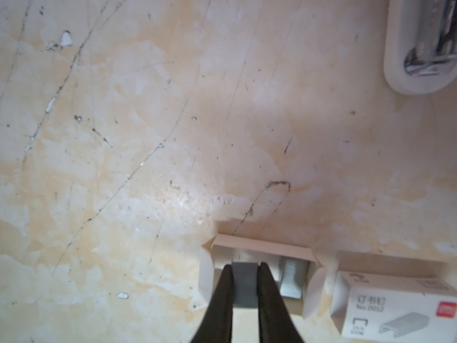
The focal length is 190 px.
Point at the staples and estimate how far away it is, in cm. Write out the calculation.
Position in the image: (243, 286)
Opposite edges: (244, 262), (244, 308)
Size in pixels = 308 - 262 = 46 px
True size ≈ 2.1 cm
Distance from the camera = focal length × true size / size in pixels = 190 × 2.1 / 46 = 8.7 cm
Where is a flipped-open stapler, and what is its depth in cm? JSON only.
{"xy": [428, 45], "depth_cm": 7.0}
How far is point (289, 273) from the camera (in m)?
0.101
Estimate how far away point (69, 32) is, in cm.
9.4
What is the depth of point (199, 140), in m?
0.100
